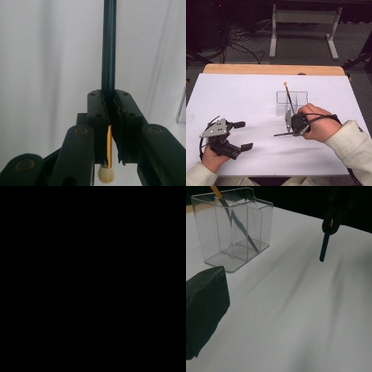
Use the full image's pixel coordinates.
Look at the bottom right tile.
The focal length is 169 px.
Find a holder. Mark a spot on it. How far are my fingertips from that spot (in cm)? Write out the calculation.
Where the fingertips would meet: pixel (302, 271), depth ≈ 10.8 cm
Holder: pixel (232, 229), depth ≈ 23.4 cm
Ahead = object depth - fingertip depth = 23.4 - 10.8 = 12.6 cm
Right of the fingertips ≈ -9.2 cm
Down from the fingertips ≈ -6.5 cm
Straight-line distance = √(ahead² + right² + down²) = √(12.6² + (-9.2)² + (-6.5)²) = 16.9 cm
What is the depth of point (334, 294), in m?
0.264
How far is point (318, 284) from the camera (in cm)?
27.8
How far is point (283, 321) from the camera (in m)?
0.209
